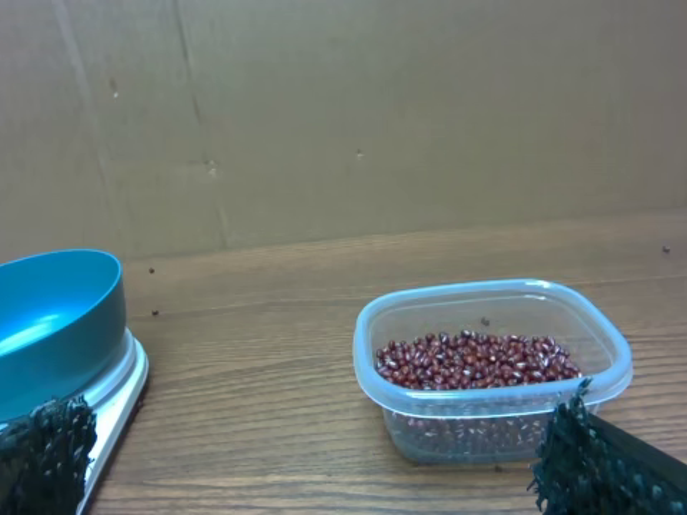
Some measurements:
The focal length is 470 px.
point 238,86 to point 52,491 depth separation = 47.1 centimetres
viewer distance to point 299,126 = 57.2 centimetres
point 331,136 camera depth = 57.8 centimetres
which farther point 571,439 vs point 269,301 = point 269,301
